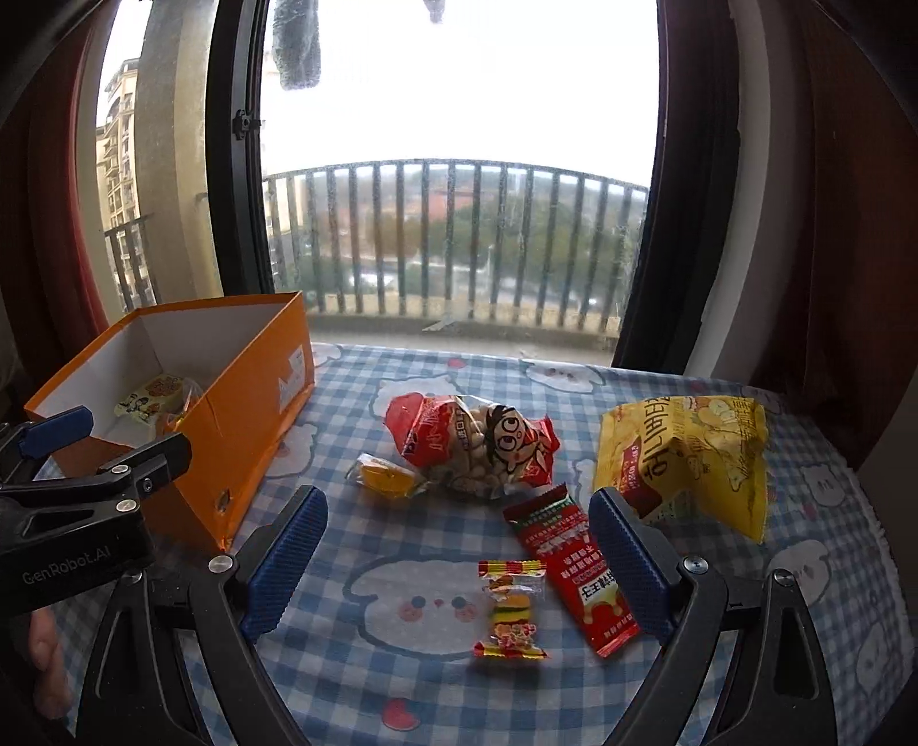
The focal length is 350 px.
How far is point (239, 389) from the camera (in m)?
0.229
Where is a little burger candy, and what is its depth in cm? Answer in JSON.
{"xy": [510, 607], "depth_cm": 18.8}
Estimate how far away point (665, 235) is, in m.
0.471
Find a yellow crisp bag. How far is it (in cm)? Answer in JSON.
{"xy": [688, 453], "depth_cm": 21.4}
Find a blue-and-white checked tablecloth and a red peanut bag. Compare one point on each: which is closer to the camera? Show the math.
Blue-and-white checked tablecloth: pixel (401, 551), depth: about 23.6 cm
Red peanut bag: pixel (477, 441), depth: about 27.9 cm
Depths: 23.6 < 27.9
Answer: blue-and-white checked tablecloth
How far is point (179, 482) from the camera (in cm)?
16.1
